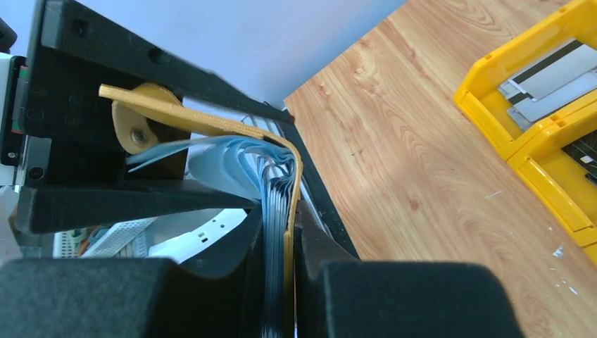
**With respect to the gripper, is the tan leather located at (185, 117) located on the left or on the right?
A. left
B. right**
A.

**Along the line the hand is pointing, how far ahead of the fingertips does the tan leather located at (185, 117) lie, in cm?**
0.8 cm.

